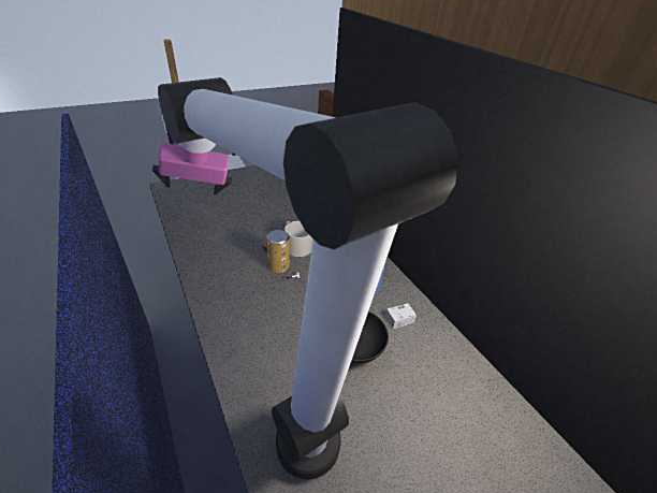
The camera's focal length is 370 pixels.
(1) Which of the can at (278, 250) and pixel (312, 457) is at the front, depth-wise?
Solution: pixel (312, 457)
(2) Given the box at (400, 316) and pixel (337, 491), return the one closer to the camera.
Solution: pixel (337, 491)
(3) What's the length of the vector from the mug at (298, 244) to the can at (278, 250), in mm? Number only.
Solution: 108
